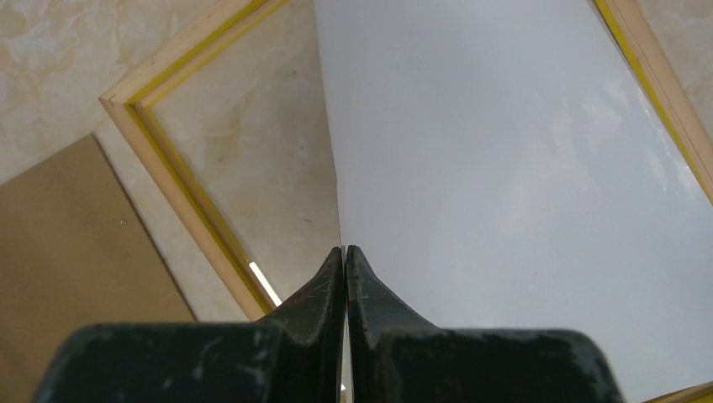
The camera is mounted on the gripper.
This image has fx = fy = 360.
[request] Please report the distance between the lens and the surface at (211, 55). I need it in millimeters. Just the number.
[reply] 270
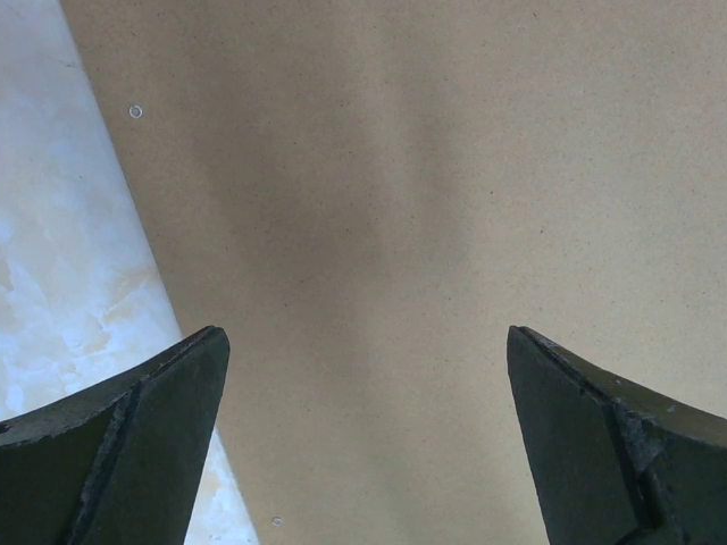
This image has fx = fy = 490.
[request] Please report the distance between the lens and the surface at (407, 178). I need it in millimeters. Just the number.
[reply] 195
